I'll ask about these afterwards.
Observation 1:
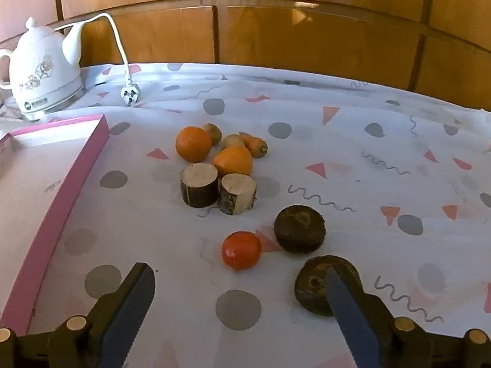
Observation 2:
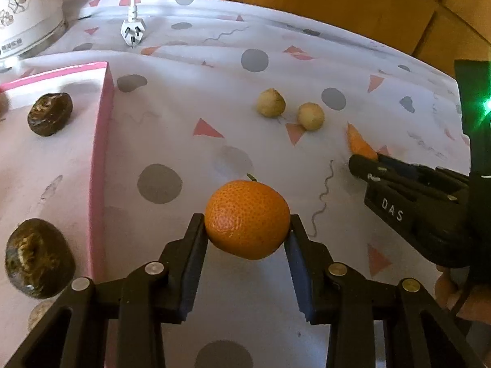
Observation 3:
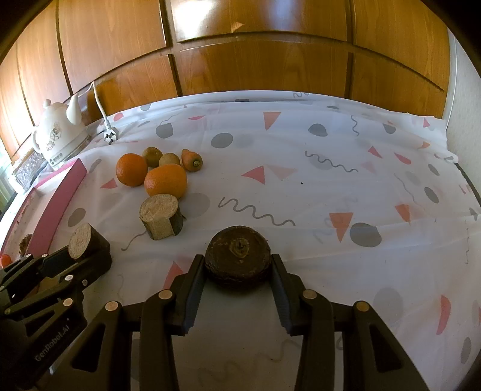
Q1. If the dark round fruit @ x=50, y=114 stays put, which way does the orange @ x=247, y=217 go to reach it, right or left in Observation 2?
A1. left

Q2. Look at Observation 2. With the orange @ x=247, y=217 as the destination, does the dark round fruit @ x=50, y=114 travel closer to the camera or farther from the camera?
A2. closer

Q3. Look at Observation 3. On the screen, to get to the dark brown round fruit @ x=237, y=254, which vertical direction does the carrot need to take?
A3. down

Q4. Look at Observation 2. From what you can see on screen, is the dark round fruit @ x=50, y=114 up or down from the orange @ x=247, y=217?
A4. up

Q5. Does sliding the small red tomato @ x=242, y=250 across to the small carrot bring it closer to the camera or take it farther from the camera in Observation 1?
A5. farther

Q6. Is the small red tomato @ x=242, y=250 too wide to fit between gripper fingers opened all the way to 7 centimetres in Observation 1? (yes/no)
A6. no

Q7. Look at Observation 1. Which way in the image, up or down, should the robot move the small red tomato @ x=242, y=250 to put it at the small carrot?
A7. up

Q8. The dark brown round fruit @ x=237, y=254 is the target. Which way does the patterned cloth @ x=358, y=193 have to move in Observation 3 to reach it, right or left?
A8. left

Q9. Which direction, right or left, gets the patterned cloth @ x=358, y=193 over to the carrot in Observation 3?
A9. left

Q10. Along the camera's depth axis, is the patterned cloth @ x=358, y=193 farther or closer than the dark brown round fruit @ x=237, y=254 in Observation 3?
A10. farther

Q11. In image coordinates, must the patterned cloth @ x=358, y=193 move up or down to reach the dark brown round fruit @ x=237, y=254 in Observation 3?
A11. down

